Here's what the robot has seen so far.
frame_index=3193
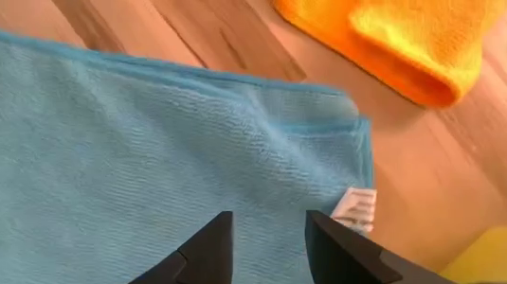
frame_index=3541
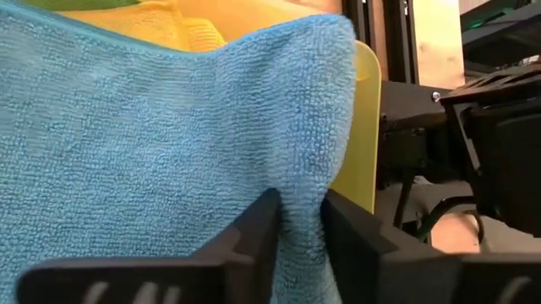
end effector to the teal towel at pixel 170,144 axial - 30 millimetres
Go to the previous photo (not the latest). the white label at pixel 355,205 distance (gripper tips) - 71 millimetres
